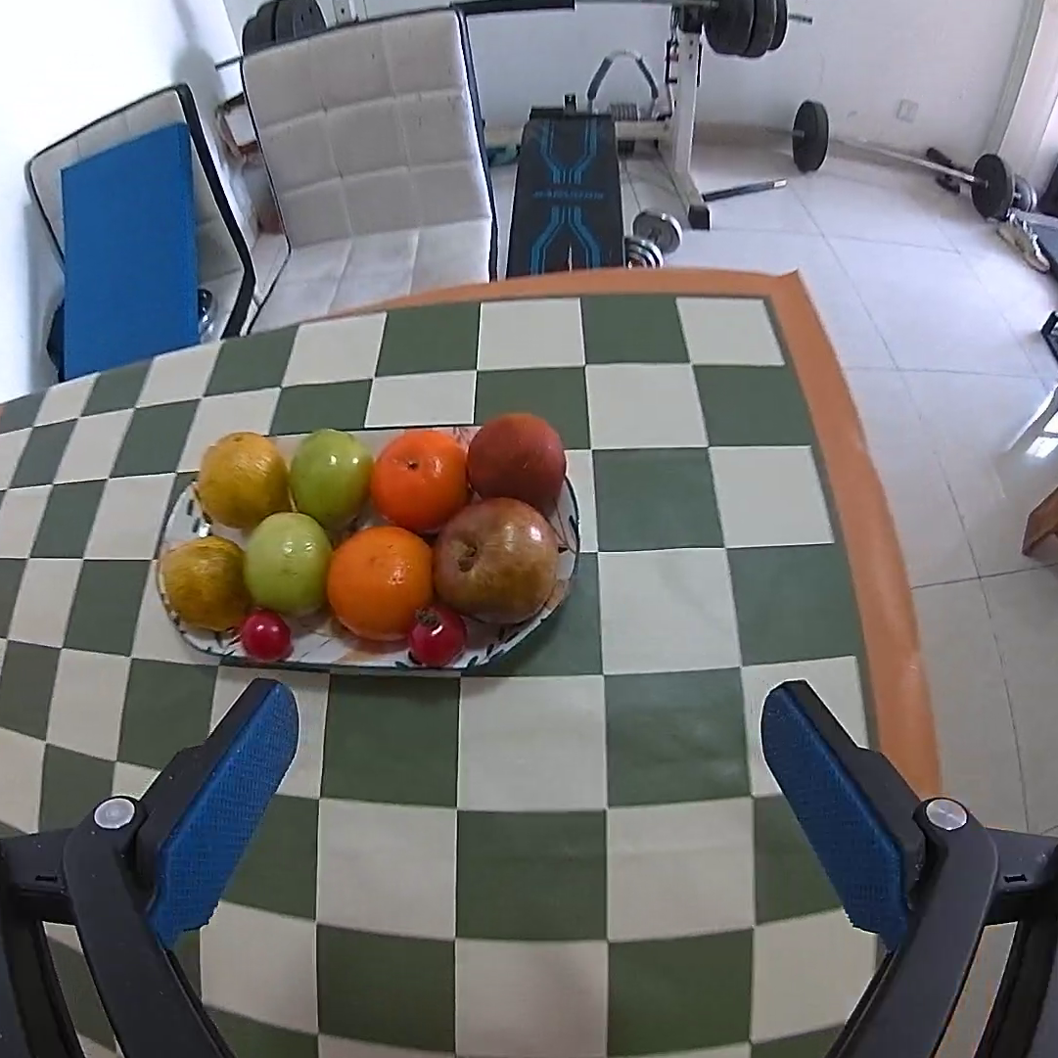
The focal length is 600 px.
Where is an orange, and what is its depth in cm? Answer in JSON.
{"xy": [381, 582], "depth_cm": 30.6}
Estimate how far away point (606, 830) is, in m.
0.289
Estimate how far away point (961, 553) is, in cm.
109.1
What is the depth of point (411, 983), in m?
0.251
